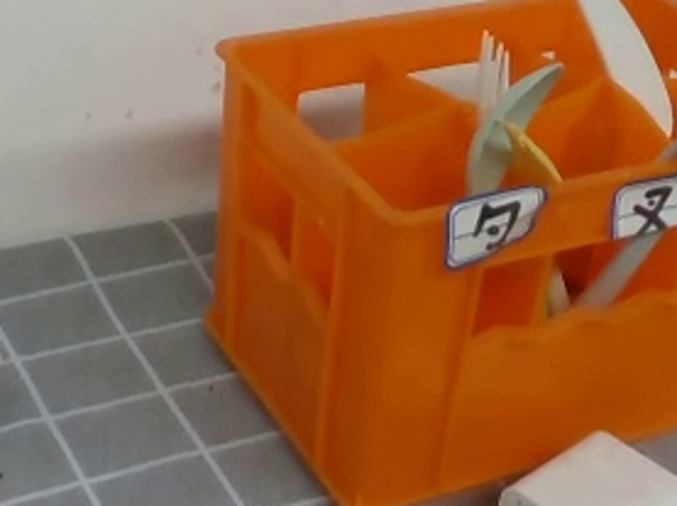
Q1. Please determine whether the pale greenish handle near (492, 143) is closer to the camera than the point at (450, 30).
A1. yes

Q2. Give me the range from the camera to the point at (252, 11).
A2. ~669 millimetres

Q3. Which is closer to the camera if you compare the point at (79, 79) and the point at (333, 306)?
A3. the point at (333, 306)

